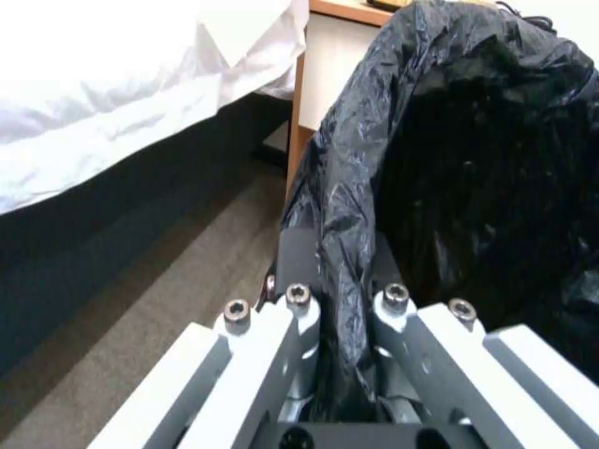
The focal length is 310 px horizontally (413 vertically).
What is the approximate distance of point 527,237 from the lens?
181mm

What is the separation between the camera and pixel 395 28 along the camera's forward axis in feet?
0.423

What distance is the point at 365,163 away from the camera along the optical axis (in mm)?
108

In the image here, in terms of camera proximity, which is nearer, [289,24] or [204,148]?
[289,24]

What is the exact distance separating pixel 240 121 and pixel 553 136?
18.92 inches

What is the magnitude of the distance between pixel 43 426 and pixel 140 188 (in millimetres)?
325

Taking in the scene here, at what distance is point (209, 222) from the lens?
822 millimetres

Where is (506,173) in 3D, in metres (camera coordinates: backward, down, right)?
(-0.176, -0.022, 0.120)

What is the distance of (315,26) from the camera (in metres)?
0.476

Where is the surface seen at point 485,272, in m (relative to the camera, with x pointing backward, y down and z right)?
(-0.194, 0.023, 0.119)

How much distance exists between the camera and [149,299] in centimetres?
62.7

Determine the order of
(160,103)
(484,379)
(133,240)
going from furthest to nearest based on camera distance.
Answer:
(133,240) > (160,103) > (484,379)

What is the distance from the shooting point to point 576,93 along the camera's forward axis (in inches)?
5.83

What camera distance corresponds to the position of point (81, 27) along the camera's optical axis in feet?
0.695

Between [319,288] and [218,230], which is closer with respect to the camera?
[319,288]

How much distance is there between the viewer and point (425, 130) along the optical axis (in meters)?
0.166

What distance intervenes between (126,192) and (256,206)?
546 millimetres

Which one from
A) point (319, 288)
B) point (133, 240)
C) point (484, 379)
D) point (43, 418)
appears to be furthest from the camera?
point (43, 418)

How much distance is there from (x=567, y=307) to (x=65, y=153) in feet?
1.101

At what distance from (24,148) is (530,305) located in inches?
12.98

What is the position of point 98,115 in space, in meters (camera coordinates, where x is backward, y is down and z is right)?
(-0.236, -0.064, -0.157)

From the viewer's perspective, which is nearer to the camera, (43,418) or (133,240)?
(133,240)
